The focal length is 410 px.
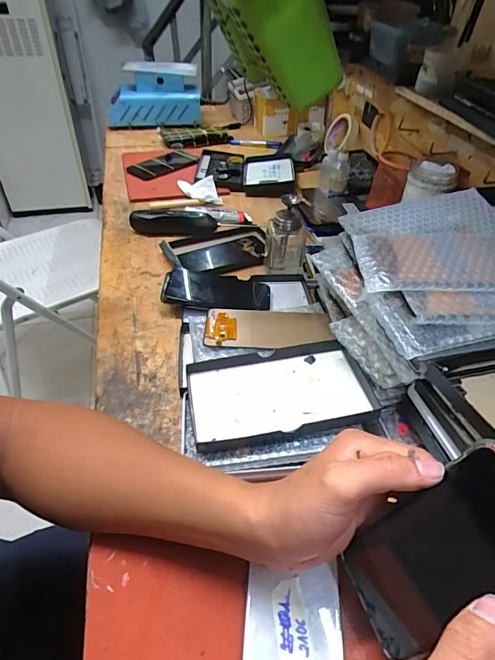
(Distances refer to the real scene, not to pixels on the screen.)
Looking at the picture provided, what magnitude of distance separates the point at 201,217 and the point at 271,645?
57.3 cm

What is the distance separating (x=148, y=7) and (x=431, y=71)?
159.7cm

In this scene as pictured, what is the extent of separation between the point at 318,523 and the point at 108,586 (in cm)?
18.2

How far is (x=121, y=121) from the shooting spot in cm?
100.0

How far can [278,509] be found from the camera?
254 mm

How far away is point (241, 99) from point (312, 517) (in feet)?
3.513

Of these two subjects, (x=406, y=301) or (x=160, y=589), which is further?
(x=406, y=301)

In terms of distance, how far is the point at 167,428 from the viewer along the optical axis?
41.9cm

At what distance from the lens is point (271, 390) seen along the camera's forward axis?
0.430 m

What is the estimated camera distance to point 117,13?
160.2 centimetres

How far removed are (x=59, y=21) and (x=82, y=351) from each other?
1.330 meters

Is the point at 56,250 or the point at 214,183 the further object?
the point at 56,250

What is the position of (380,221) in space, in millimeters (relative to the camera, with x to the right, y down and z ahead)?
(144, -118, 443)

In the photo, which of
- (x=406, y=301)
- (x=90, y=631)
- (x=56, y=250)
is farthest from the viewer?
(x=56, y=250)

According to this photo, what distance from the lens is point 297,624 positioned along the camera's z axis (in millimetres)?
292

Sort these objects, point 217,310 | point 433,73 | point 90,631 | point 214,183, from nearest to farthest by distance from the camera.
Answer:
1. point 90,631
2. point 217,310
3. point 433,73
4. point 214,183

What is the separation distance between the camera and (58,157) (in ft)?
5.331

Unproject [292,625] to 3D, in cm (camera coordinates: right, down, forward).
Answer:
(3.2, 21.0, 29.1)

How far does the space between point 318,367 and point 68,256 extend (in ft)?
2.852

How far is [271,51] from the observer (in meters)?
0.372

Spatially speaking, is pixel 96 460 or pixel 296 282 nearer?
pixel 96 460

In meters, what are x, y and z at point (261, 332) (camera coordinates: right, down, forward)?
(0.017, 0.003, 0.518)

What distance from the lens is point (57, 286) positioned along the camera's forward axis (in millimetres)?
1002
